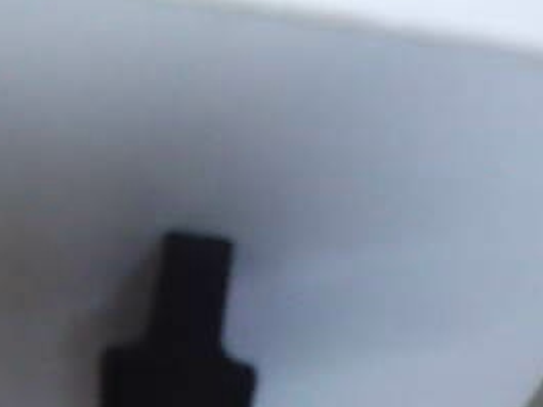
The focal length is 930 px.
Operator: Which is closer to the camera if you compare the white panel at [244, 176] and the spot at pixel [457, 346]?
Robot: The white panel at [244, 176].
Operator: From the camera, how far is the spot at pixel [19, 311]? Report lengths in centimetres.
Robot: 9.6 centimetres.
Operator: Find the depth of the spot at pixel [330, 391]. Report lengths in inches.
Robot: 4.4 inches.
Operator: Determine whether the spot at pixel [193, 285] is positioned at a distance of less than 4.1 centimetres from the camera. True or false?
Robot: False.
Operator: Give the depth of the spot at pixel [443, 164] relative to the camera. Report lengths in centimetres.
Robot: 8.9 centimetres.
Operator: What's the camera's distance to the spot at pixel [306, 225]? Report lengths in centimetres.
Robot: 9.3 centimetres.
